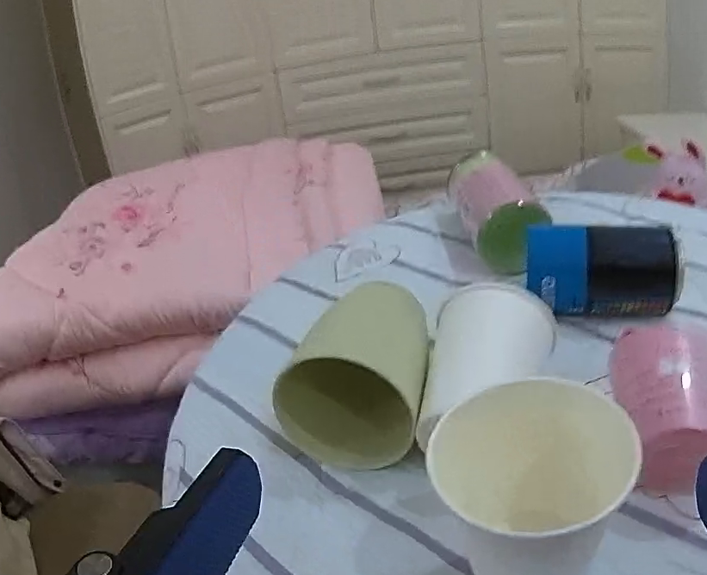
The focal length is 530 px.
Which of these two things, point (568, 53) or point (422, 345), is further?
point (568, 53)

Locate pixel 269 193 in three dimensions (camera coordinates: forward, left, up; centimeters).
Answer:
(120.8, 19.7, 21.4)

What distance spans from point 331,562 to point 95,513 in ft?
1.849

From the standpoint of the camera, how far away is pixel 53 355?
868 mm

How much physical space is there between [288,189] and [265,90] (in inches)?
34.75

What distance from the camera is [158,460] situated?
0.965 m

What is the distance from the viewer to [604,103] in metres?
1.883

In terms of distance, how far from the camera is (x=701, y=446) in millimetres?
193

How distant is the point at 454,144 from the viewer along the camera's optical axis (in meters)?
2.009

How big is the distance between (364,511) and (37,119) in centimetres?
348.5

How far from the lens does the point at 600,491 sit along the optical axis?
0.176 m

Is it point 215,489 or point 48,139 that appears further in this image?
point 48,139

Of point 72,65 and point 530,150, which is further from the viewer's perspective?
point 72,65

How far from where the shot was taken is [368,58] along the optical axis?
1.855 m

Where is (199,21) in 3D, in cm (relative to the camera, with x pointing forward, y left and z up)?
(178.7, 63.2, 98.8)

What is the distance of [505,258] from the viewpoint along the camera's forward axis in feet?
1.325

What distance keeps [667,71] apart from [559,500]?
220.4cm
